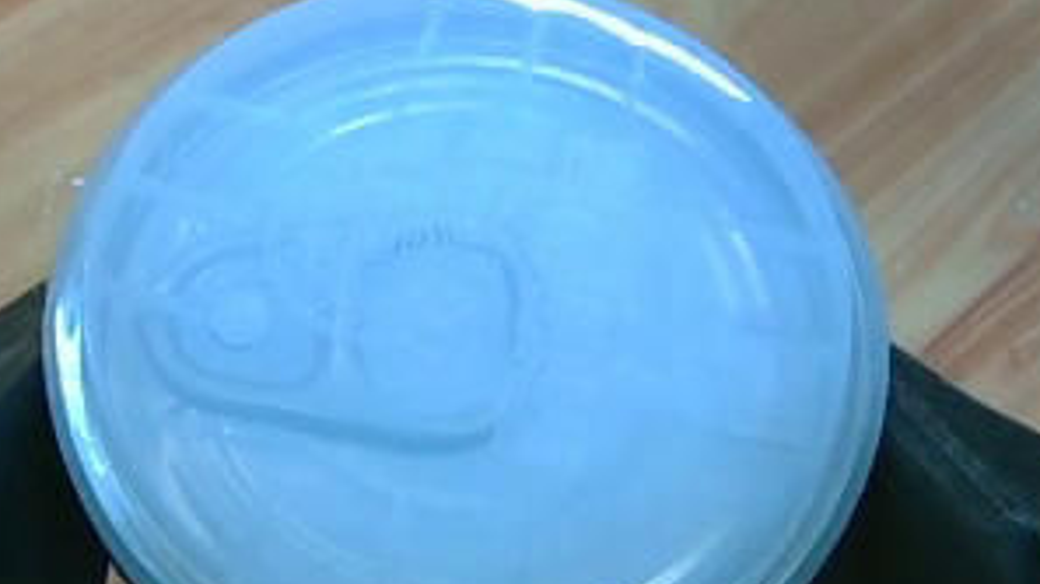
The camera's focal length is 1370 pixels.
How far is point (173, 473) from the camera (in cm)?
9.8
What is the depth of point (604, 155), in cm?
11.2
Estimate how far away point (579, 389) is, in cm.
10.2
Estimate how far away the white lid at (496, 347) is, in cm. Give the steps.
Physical size ≈ 6.4 cm
Endpoints: (50, 347), (887, 347)
Apparent size = 887 - 50 = 837 px
Distance from the camera = focal length × physical size / apparent size = 1370 × 6.4 / 837 = 10.5 cm
